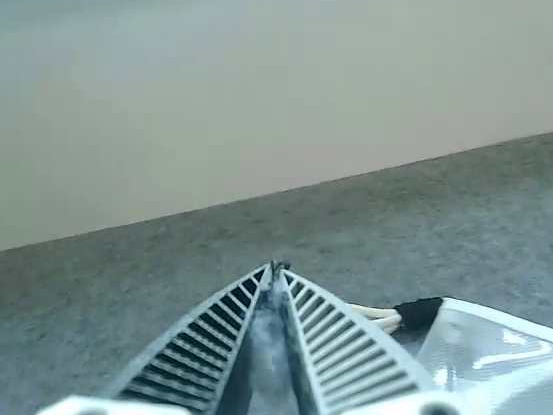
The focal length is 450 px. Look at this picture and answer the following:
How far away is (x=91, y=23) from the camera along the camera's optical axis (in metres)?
0.396

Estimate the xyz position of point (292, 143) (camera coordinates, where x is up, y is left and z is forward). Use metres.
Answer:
(0.068, -0.017, 0.478)

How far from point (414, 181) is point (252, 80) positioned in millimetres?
198

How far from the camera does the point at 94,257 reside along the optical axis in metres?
0.420

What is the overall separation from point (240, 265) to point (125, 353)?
0.373 feet

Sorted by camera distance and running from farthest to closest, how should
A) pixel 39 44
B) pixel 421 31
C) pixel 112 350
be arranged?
pixel 421 31, pixel 39 44, pixel 112 350

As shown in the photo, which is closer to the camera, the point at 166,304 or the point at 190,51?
the point at 166,304

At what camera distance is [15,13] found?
0.383 m

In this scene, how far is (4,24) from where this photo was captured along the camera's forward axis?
0.386 metres

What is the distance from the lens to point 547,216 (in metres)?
0.383

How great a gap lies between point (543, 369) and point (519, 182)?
0.251 m

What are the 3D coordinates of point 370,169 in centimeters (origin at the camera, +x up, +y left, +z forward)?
(4.3, -10.6, 50.7)

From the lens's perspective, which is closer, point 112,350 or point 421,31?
point 112,350

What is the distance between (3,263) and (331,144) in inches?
13.47

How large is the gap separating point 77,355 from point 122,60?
0.256 metres

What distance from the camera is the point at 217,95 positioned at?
17.43 inches

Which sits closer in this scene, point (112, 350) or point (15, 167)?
point (112, 350)

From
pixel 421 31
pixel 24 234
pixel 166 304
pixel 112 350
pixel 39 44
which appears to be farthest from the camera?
pixel 24 234

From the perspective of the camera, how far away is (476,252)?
351 mm

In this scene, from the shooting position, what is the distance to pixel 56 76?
41.3 centimetres

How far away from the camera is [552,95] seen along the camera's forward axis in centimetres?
49.6

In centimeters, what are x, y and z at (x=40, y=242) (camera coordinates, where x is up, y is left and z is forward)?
(-3.5, 23.6, 46.0)

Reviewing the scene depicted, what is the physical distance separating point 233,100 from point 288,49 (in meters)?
0.072
